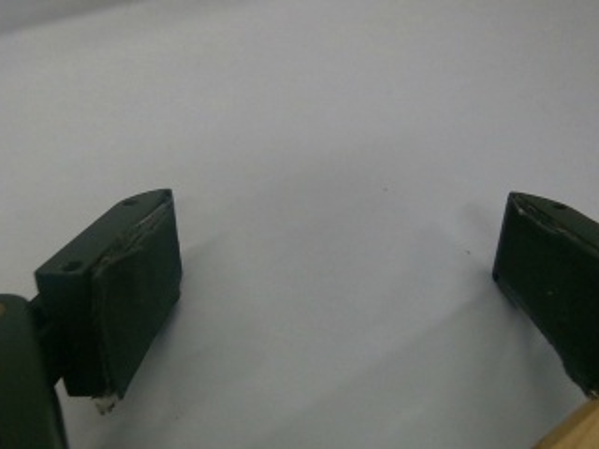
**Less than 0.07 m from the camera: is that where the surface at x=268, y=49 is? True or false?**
False.

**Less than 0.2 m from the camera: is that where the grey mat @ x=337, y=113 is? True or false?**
True.

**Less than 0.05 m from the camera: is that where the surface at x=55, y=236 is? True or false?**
False.

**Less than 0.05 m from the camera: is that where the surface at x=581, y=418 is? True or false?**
False.

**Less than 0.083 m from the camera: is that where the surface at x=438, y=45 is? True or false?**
False.

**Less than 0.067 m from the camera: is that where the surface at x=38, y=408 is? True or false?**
True.

